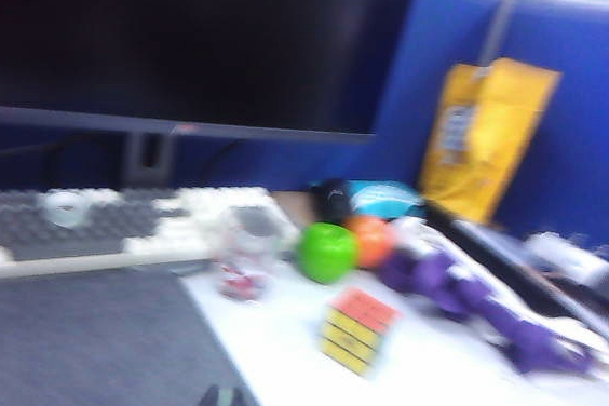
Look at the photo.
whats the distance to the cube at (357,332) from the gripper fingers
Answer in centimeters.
Around 42.8 cm to the cube at (357,332).

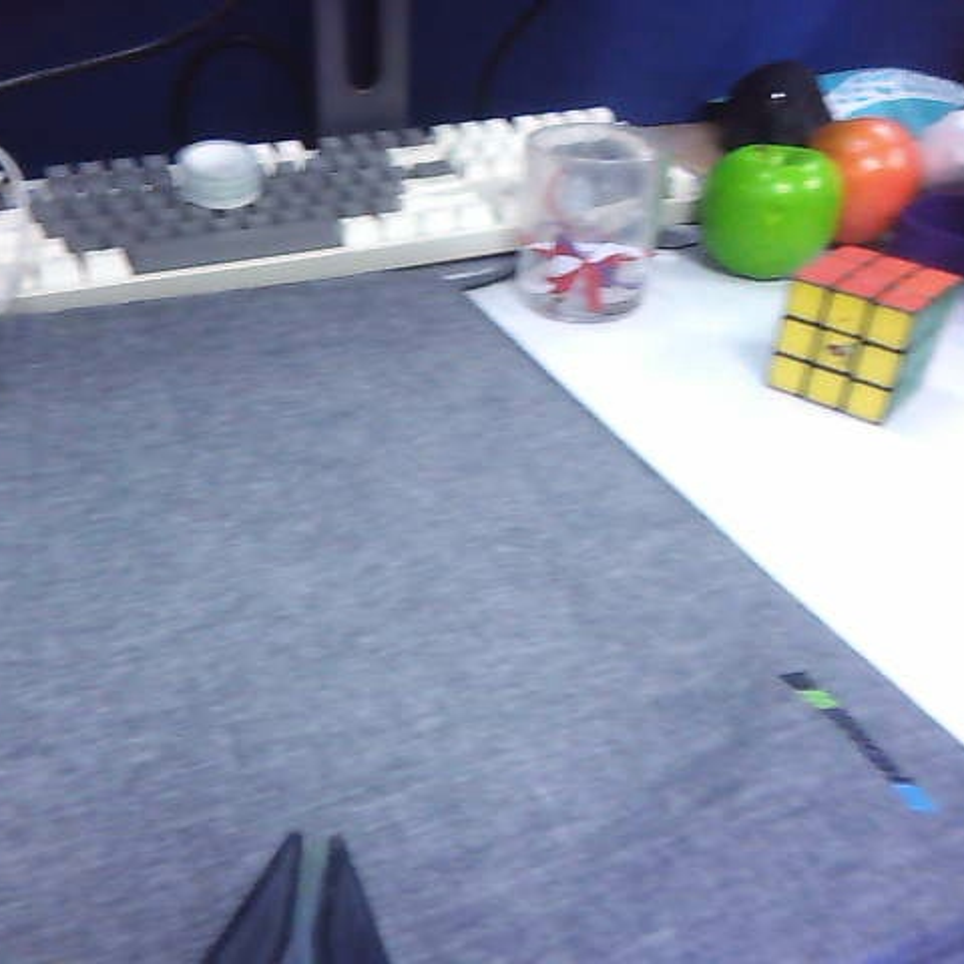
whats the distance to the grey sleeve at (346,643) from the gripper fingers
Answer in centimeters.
Around 17.9 cm to the grey sleeve at (346,643).

